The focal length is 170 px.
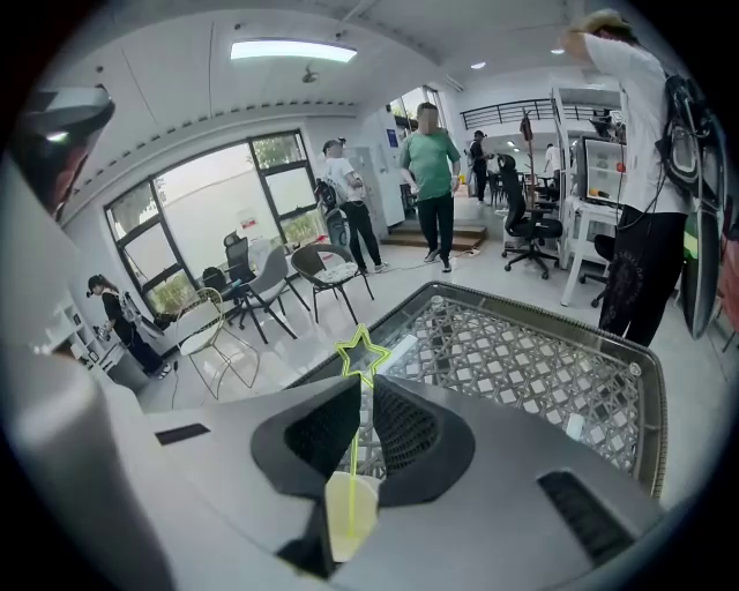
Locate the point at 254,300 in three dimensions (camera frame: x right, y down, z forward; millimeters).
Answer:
(-1000, 69, 1364)

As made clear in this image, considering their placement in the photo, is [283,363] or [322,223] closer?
[283,363]

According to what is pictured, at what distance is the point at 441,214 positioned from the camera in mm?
1581

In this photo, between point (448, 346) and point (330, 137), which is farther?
point (330, 137)

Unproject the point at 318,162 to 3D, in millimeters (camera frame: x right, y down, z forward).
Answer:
(-878, -2256, 2528)

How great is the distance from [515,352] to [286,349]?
5.161 ft

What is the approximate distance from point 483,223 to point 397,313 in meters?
2.830

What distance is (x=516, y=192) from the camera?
1.278m

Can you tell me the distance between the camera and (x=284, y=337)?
5.097 feet

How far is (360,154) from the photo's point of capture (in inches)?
102.77

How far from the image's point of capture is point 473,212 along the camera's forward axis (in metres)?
2.974

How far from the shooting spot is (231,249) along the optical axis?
206.0 centimetres

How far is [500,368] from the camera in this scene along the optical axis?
9.73 inches

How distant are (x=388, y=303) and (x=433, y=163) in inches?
53.20

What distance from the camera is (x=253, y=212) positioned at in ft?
6.597

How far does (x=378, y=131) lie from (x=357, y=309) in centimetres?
405.7
